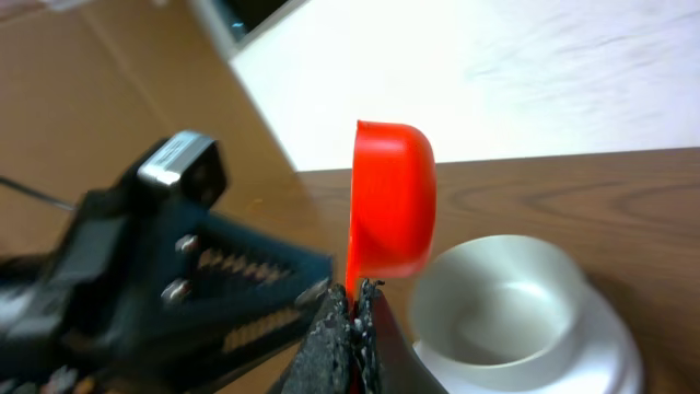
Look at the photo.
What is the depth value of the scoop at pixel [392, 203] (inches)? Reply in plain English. In camera coordinates, the scoop at pixel [392, 203] has a depth of 3.6 in.
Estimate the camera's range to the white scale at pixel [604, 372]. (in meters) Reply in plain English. Along the camera's viewing axis, the white scale at pixel [604, 372] is 0.216 m out.
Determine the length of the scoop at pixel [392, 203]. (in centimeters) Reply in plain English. Lengthwise, the scoop at pixel [392, 203] comes in at around 4.2 cm.
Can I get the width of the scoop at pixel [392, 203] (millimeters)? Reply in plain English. In reality, the scoop at pixel [392, 203] is 22 mm wide.
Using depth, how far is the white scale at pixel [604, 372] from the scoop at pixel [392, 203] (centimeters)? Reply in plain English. In the real scene, the white scale at pixel [604, 372] and the scoop at pixel [392, 203] are separated by 22.0 cm, point to point.
